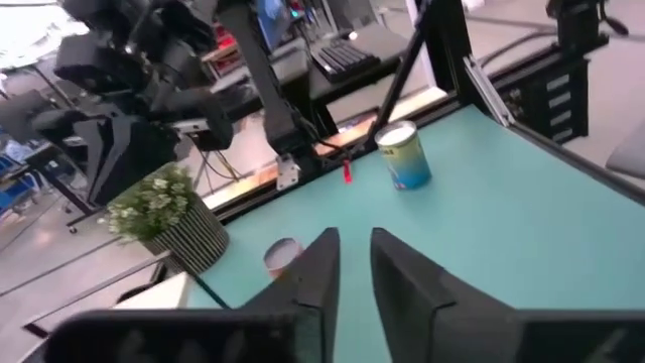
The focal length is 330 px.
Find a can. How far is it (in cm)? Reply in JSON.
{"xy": [397, 140], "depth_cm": 51.2}
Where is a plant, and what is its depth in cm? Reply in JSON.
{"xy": [148, 208], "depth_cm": 54.7}
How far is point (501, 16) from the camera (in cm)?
354.1
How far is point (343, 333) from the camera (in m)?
0.396
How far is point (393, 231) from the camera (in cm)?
49.6
